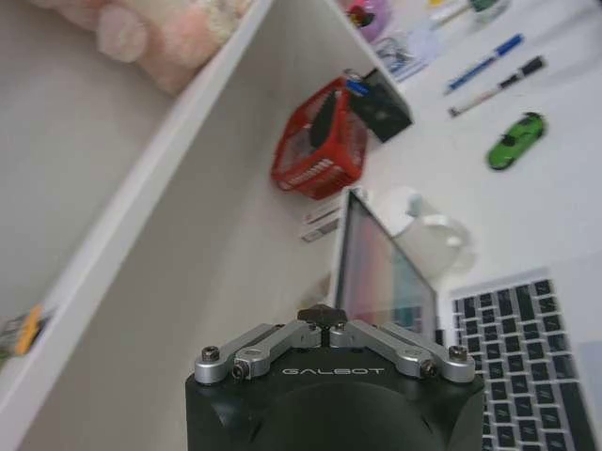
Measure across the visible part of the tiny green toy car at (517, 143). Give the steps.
True span ≈ 3.4 cm
Opposite edges: (507, 132), (525, 151)
Apparent span = √((525 - 507)² + (151 - 132)²) = 26 px
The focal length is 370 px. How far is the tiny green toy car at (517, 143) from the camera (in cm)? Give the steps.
Depth = focal length · true span / apparent span = 370 · 3.4 / 26 = 48.4 cm
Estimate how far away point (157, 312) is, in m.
0.518
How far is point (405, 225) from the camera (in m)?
0.423
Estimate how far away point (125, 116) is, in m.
0.587
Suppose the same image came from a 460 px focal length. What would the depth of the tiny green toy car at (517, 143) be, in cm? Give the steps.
Depth = focal length · true span / apparent span = 460 · 3.4 / 26 = 60.2 cm
